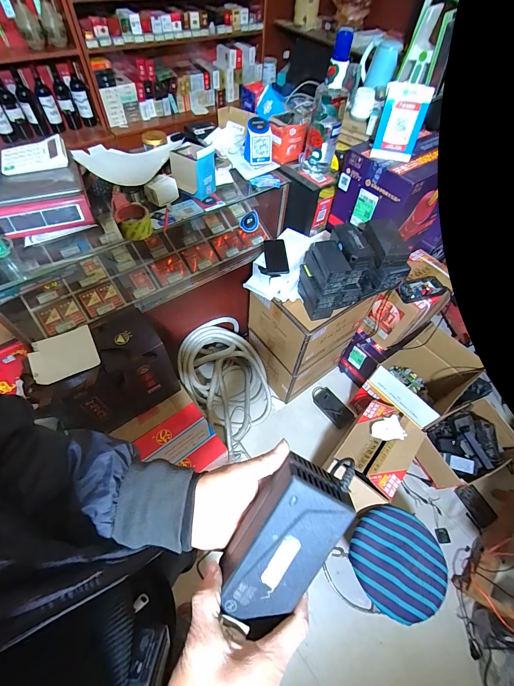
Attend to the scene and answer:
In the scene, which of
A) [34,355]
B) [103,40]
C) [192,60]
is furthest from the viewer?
[192,60]

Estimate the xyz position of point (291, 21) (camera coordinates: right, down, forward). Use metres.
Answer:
(0.221, -2.048, 1.859)

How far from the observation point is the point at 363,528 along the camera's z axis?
0.946 metres

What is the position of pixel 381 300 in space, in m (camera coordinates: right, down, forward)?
(0.501, -0.172, 1.171)

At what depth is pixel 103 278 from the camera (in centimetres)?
100.0

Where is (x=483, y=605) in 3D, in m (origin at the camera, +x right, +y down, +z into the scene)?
(0.788, 0.912, 1.015)

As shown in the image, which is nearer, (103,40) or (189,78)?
(103,40)

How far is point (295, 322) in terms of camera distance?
40.21 inches

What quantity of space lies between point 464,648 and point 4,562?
4.879 feet

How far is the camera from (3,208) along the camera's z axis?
28.47 inches

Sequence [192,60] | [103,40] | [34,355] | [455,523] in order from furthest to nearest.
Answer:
[192,60] → [103,40] → [455,523] → [34,355]

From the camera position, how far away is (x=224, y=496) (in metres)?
0.312

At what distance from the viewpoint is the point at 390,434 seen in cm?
107.0

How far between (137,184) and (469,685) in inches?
75.08

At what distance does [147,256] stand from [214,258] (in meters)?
0.253

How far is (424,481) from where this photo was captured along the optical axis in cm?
128.4

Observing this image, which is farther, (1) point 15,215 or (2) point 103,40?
(2) point 103,40

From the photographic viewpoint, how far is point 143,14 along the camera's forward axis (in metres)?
1.481

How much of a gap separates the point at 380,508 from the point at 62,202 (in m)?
1.336

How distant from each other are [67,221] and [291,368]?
2.926 feet

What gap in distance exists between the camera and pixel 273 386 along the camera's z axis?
1.485 meters

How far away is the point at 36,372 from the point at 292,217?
40.46 inches
